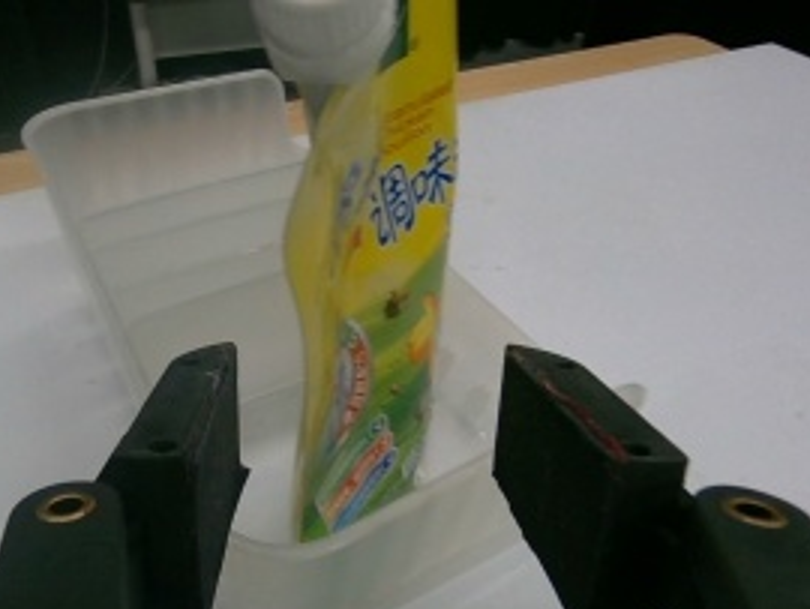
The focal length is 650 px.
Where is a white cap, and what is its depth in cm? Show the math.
Pixel: (328, 37)
Endpoints: (265, 42), (388, 42)
Apparent span = 388 − 265 = 123 px
True span ≈ 1.9 cm
Distance from the camera = focal length × true span ÷ apparent span = 650 × 1.9 ÷ 123 = 10.0 cm
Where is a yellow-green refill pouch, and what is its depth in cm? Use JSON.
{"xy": [364, 52], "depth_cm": 9.8}
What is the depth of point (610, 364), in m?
0.311
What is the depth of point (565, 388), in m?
0.088
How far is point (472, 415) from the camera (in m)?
0.285
